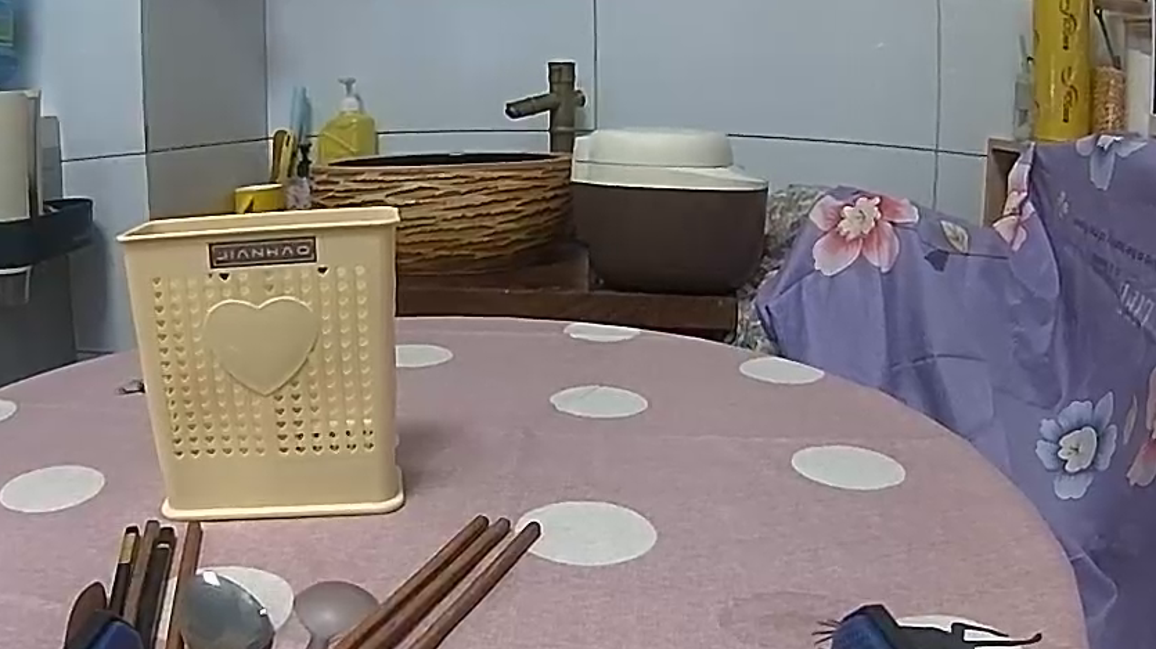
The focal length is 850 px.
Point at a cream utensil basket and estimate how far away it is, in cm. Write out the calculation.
Position in the image: (263, 313)
Edges: (143, 370), (393, 359)
Apparent span = sqrt((393 - 143)**2 + (370 - 359)**2) = 250 px
Physical span ~ 13.0 cm
Depth = focal length * physical span / apparent span = 850 * 13.0 / 250 = 44.2 cm
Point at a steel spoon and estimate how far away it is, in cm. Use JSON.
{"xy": [224, 626], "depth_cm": 32.4}
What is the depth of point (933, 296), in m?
0.866
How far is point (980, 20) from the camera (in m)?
1.192
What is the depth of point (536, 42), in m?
1.358
